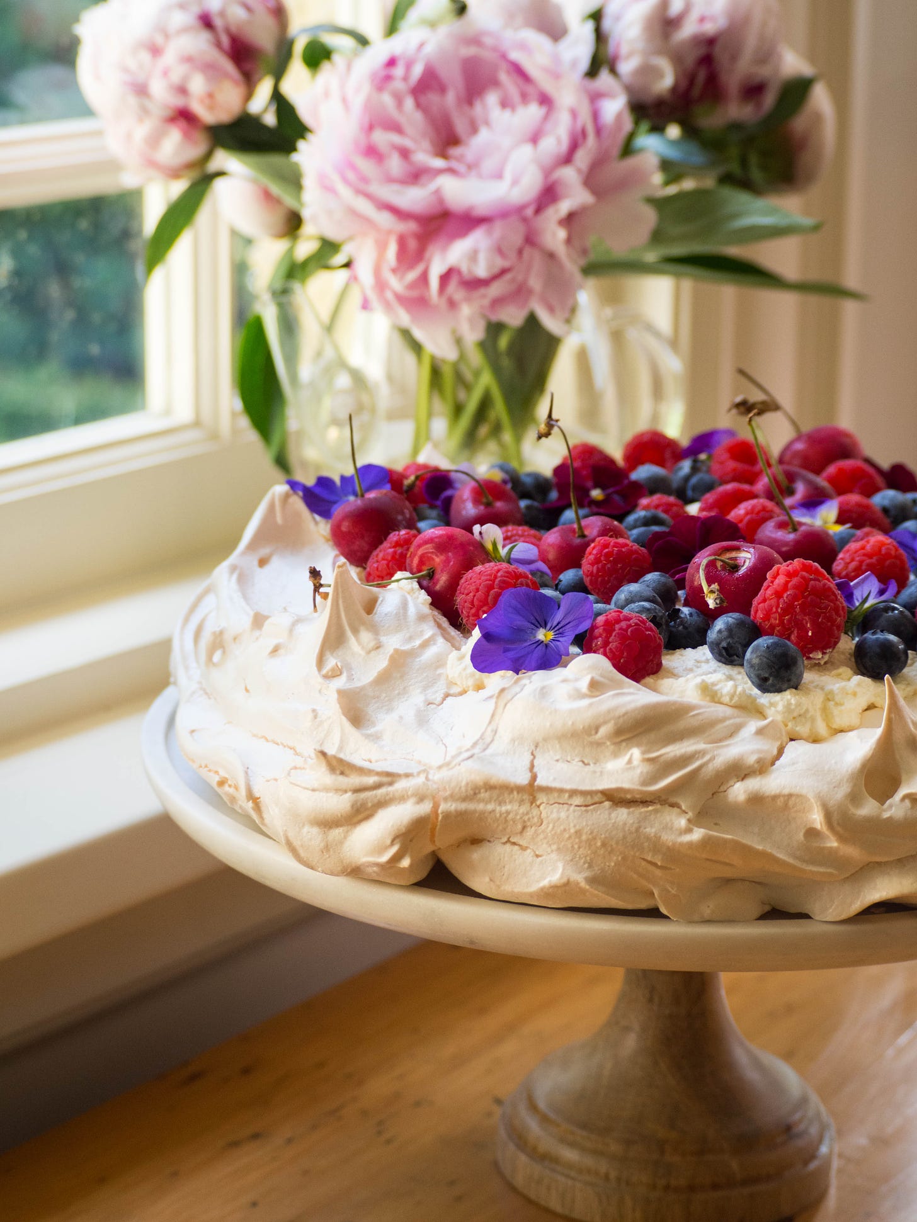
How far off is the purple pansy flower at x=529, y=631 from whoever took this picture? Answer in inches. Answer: 21.9
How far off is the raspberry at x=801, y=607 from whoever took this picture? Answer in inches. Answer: 21.7
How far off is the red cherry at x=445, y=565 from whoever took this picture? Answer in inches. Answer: 23.5
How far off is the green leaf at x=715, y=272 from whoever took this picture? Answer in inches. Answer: 31.2
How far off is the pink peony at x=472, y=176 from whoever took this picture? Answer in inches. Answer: 26.1
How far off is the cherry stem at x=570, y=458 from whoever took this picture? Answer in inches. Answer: 23.1
